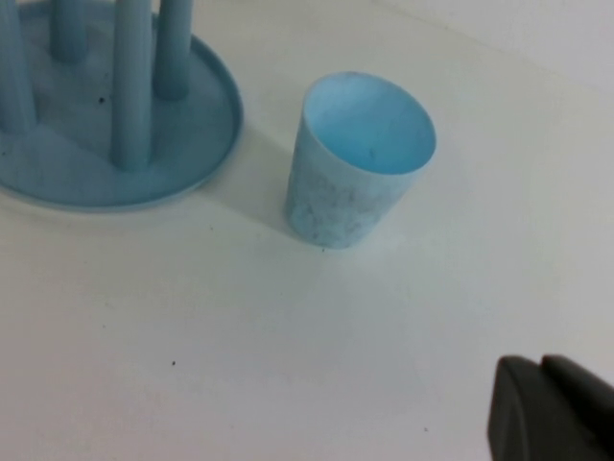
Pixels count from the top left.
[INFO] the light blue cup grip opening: 6.9cm.
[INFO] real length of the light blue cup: 10.4cm.
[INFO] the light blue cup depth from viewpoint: 36.9cm.
